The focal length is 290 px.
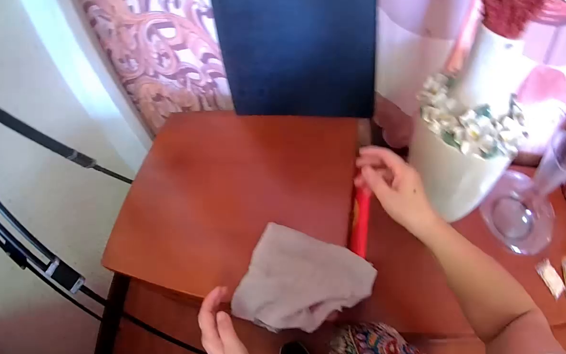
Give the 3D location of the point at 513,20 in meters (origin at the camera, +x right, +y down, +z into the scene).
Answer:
(0.241, -0.178, 0.211)

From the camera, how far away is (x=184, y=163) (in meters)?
0.63

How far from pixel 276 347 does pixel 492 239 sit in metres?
0.61

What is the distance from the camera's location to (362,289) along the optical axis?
15.18 inches

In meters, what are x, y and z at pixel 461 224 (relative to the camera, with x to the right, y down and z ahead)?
(0.372, 0.099, 0.528)

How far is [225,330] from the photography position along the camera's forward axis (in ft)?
1.04

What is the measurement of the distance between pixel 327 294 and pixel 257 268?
0.11m

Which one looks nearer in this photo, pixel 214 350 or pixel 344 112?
pixel 214 350

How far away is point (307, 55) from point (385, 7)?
184mm

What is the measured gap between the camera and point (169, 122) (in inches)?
27.26

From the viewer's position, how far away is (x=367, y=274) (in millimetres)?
399

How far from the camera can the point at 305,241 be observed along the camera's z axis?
1.420ft

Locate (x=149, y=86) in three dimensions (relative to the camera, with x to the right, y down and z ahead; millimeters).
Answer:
(-407, -268, 785)

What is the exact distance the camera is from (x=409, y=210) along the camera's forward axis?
0.33m

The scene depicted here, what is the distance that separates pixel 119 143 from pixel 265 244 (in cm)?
69.5

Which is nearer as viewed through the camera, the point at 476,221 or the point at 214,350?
the point at 214,350

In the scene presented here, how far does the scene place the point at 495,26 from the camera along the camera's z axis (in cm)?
23.3

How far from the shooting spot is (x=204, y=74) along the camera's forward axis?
0.71m

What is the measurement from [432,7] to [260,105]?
0.41 meters

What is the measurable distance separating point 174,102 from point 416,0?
27.14 inches
